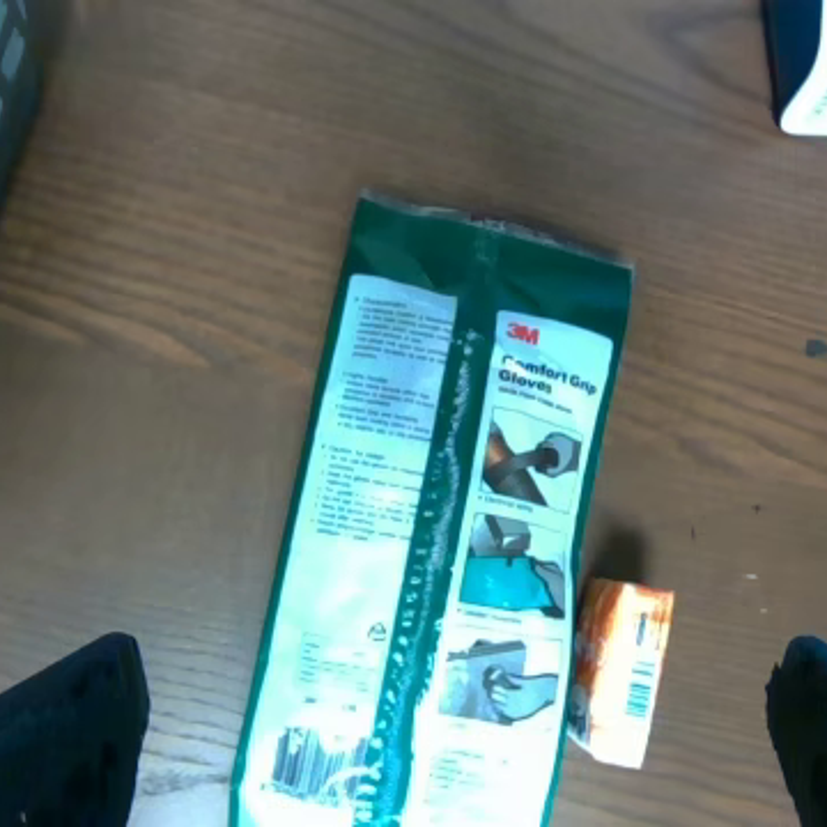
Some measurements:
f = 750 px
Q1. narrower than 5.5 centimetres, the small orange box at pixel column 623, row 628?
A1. yes

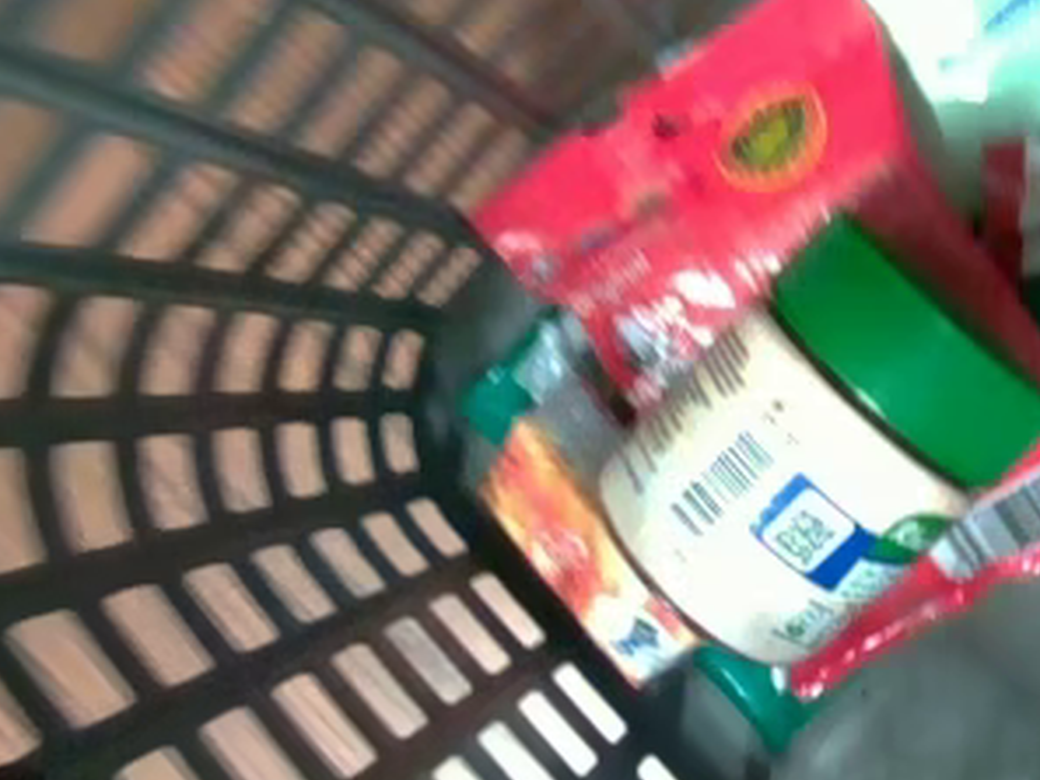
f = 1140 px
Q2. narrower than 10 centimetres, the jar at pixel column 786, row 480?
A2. yes

